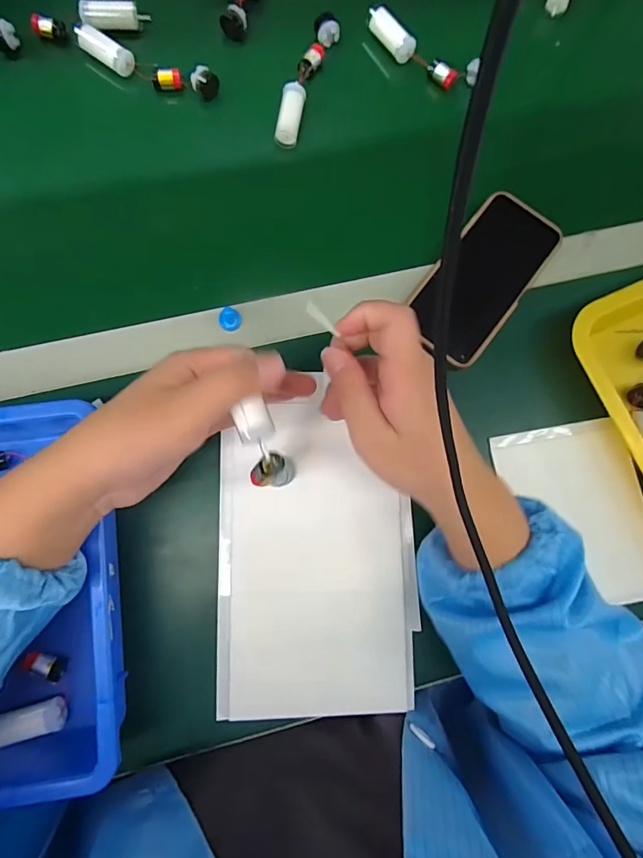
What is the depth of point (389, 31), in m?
0.428
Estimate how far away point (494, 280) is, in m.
0.395
